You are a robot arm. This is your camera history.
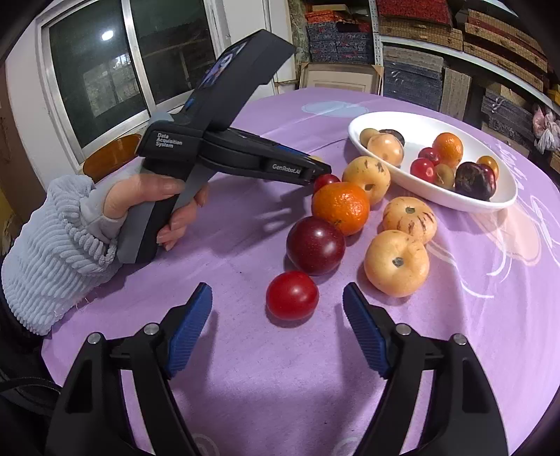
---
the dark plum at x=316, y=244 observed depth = 133mm
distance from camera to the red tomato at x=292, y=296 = 118mm
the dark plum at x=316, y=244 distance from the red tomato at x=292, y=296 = 35mm
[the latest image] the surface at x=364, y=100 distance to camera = 504mm
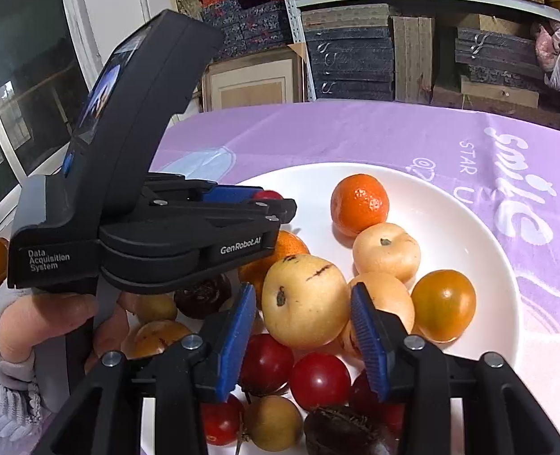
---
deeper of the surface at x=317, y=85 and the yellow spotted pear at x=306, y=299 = the surface at x=317, y=85
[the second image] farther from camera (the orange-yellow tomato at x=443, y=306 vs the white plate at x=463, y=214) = the white plate
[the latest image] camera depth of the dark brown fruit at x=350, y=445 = 74mm
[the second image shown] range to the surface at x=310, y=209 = 238mm
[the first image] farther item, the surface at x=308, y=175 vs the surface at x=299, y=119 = the surface at x=299, y=119
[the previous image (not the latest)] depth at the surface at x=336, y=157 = 266mm
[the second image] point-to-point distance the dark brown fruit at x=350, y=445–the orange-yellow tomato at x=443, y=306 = 79mm
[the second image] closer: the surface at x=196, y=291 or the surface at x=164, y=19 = the surface at x=164, y=19
